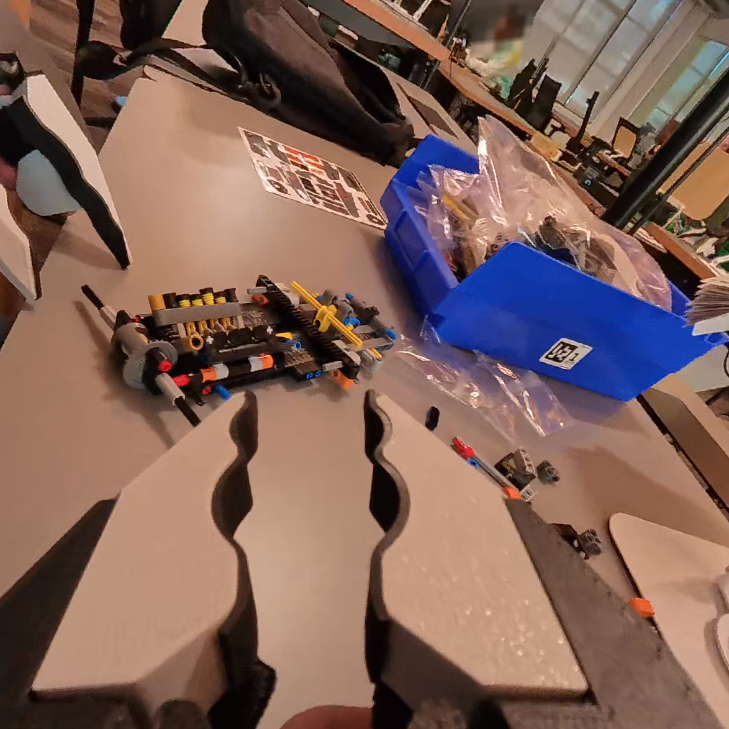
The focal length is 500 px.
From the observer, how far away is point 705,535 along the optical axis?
17.05 inches

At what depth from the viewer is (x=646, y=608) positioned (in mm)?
305

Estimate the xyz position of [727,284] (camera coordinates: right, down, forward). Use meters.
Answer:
(0.249, -0.050, 0.394)

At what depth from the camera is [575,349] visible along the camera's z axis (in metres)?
0.492

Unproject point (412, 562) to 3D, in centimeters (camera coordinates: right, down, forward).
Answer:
(0.7, 3.2, 7.7)

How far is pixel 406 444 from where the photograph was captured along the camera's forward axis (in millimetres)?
109

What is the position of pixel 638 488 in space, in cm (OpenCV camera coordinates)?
(22.6, 10.9, 43.6)

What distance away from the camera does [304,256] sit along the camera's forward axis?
0.454 m

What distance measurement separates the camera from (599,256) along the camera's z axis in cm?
46.2

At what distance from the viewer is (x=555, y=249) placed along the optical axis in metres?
0.434

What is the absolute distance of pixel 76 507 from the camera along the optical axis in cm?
18.2

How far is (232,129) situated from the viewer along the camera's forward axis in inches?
23.85
